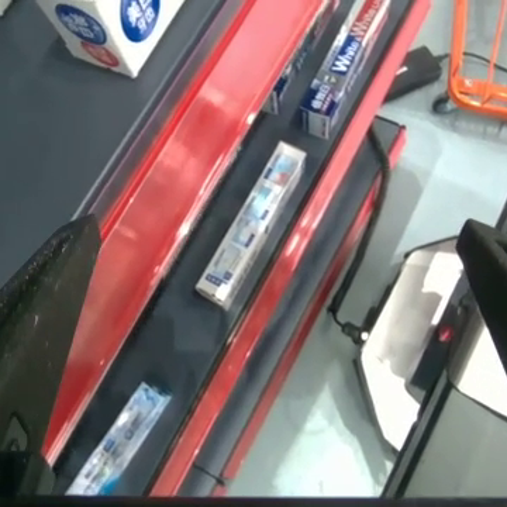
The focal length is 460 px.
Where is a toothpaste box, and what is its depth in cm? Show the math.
Position in the image: (352, 44)
Edge pixels: (327, 56), (359, 71)
Size in pixels = √((359 - 327)² + (71 - 56)²) = 35 px
Actual size ≈ 4.8 cm
Distance from the camera = focal length × actual size / size in pixels = 460 × 4.8 / 35 = 63.1 cm
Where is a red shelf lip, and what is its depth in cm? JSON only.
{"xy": [152, 216], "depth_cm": 20.3}
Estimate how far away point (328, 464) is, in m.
0.943
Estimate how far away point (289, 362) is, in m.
0.982
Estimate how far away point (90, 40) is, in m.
0.190
